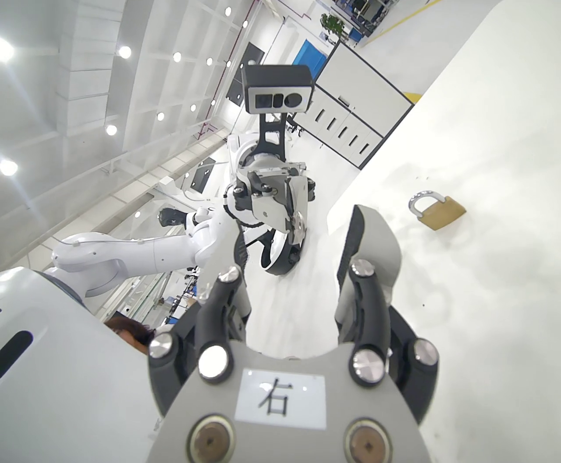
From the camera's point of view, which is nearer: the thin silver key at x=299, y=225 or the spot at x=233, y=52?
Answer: The thin silver key at x=299, y=225.
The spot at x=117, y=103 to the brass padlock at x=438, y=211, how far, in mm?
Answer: 4959 millimetres.
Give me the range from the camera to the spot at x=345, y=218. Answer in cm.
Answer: 52 centimetres.
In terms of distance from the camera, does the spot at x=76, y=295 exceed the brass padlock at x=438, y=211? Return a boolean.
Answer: True
